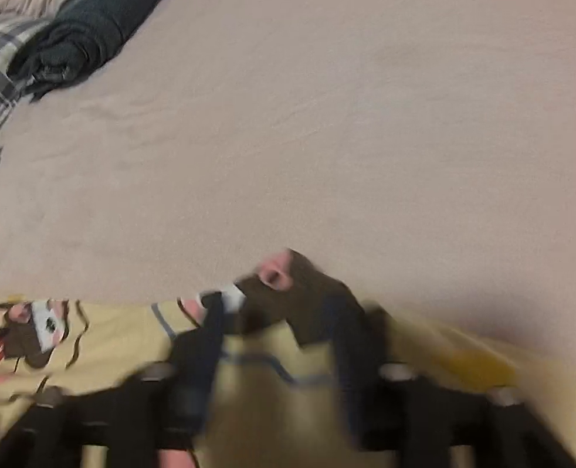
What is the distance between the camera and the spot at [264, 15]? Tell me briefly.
299 millimetres or so.

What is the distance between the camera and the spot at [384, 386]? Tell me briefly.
76 millimetres or so.

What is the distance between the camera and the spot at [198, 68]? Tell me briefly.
283 millimetres or so.

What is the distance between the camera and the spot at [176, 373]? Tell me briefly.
81 millimetres or so.

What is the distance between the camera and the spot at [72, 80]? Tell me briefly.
411 millimetres or so.

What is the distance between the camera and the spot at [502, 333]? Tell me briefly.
115 millimetres or so.

